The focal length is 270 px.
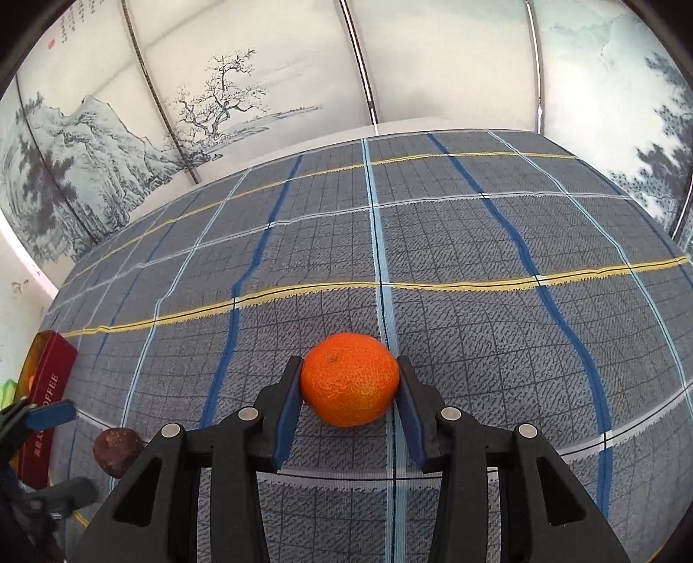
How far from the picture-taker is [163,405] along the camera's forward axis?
0.464ft

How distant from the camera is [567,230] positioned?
6.35 inches

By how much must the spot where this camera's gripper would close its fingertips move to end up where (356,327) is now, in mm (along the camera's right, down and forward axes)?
(4, -17, 24)

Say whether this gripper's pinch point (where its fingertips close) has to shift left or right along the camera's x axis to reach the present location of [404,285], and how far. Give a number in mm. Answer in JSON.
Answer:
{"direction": "right", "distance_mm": 34}

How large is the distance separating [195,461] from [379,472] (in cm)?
7.6

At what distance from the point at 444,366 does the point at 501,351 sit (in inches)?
1.28

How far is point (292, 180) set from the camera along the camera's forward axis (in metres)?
0.32

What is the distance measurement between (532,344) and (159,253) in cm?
41.2

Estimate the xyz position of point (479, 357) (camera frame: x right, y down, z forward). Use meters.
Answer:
(0.067, 0.033, 0.121)

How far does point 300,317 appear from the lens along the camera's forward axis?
166mm

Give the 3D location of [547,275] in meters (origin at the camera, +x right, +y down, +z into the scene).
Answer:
(0.134, -0.012, 0.141)

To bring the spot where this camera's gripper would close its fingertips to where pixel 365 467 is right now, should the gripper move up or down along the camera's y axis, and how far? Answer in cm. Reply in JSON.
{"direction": "down", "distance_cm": 4.1}

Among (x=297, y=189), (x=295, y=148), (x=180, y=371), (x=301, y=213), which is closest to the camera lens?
(x=180, y=371)

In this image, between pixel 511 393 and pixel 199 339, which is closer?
pixel 511 393

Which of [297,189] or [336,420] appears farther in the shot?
[297,189]

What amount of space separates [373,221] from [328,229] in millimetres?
39

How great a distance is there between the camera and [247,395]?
136 mm

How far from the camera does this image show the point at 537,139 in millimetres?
297

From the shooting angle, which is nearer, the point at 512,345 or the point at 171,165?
the point at 512,345

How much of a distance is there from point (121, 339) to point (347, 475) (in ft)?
0.85

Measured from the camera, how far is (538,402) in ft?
0.31

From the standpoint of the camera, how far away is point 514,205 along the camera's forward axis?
7.69 inches

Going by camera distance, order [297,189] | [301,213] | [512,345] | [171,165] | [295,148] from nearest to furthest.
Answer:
[512,345], [301,213], [297,189], [295,148], [171,165]

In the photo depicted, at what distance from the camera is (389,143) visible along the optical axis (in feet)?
1.14

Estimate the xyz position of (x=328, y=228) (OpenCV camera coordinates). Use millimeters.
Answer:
(-16, -56, 225)

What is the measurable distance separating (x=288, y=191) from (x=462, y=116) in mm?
522

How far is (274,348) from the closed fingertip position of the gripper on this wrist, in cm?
5.2
